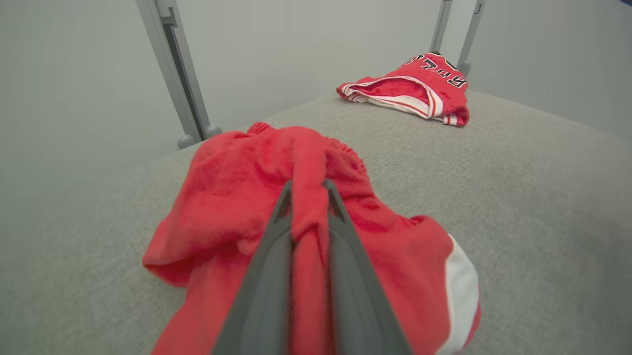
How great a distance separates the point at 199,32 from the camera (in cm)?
49.5

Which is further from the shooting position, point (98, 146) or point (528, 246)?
point (98, 146)

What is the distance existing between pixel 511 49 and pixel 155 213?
1264 millimetres

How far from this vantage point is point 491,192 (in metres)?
0.232

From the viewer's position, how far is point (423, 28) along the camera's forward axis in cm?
98.5

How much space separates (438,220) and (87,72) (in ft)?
1.946

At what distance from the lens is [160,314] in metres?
0.149

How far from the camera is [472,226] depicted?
201mm

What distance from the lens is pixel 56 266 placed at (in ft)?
0.581

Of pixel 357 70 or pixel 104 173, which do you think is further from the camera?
pixel 357 70

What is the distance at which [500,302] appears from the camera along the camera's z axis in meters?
0.157

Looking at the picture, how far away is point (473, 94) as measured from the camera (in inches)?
17.41

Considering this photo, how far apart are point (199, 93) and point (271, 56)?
20.6 cm

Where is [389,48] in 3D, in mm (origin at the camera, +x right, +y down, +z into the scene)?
(281, -474, 906)

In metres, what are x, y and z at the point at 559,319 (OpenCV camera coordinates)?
(0.162, 0.098, 0.151)

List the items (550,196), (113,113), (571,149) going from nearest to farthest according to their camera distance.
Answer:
(550,196)
(571,149)
(113,113)

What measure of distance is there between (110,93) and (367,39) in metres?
0.740

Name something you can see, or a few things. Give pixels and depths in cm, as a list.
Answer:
- shorts [222,196]: 11.2 cm
